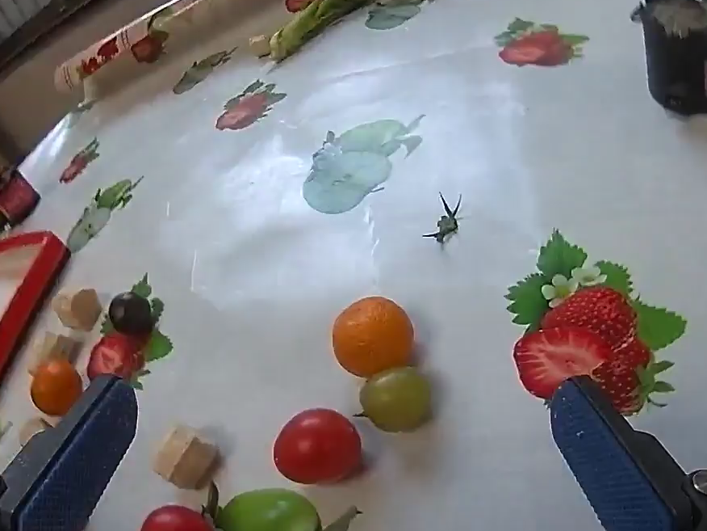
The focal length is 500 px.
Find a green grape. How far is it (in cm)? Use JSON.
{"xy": [394, 398], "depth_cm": 18.1}
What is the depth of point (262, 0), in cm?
62.0
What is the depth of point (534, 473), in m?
0.16
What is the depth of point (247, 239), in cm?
31.5
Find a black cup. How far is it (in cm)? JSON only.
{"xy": [685, 33], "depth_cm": 20.6}
